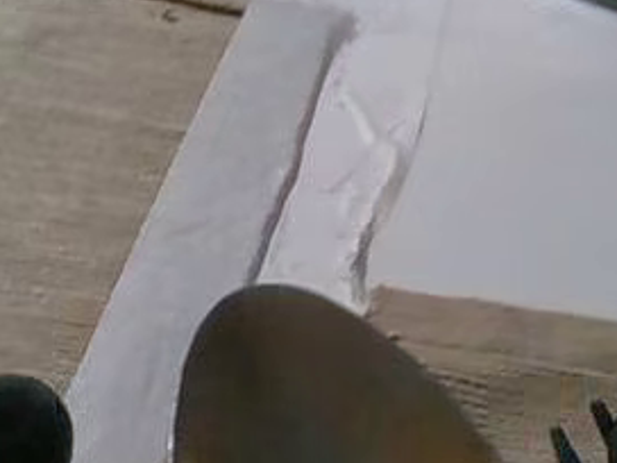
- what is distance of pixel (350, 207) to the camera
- The camera is 0.165 meters from pixel (350, 207).
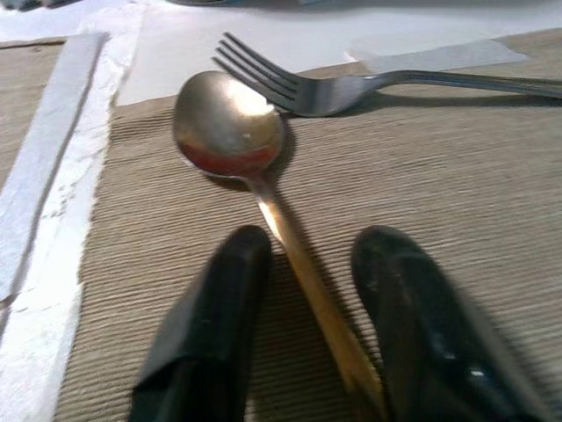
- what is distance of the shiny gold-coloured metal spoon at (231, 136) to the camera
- The camera is 0.133 meters from the shiny gold-coloured metal spoon at (231, 136).
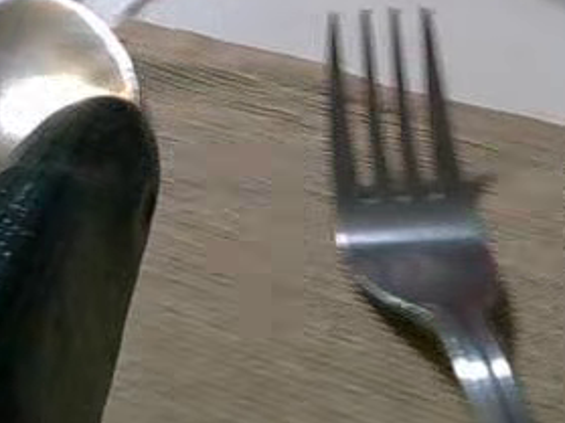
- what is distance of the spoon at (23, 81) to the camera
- The camera is 0.170 meters from the spoon at (23, 81).
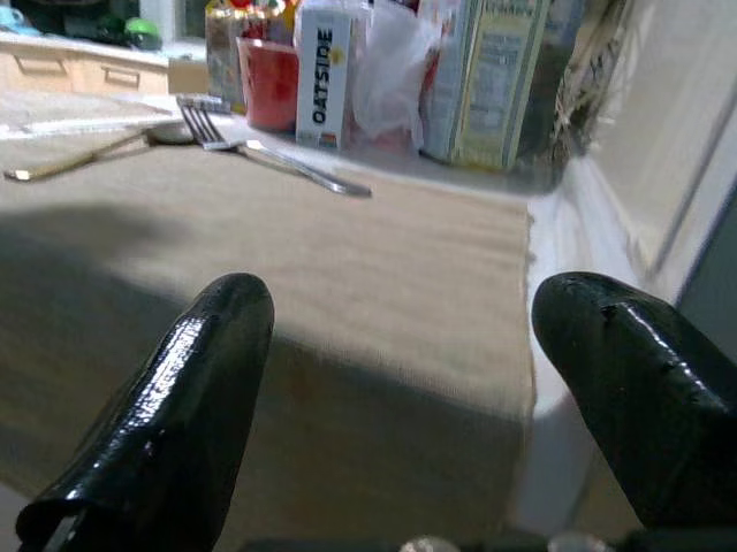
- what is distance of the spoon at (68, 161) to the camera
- The camera is 0.262 meters from the spoon at (68, 161).
